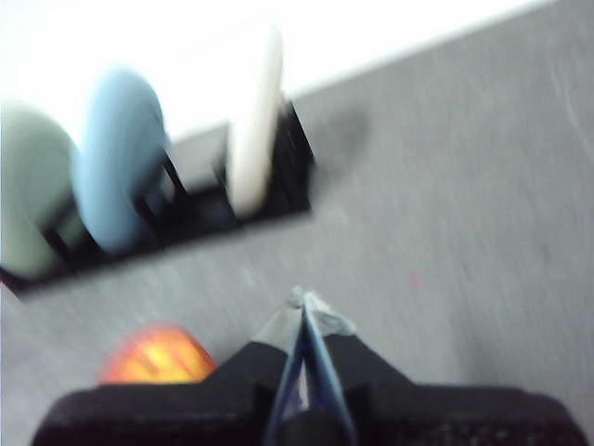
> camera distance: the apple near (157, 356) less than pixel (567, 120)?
yes
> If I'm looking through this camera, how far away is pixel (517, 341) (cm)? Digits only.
24.9
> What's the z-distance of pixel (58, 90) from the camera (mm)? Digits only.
802
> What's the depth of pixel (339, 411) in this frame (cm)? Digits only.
7.7
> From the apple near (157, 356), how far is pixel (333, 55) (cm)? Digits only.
62.3
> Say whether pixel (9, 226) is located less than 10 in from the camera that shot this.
no
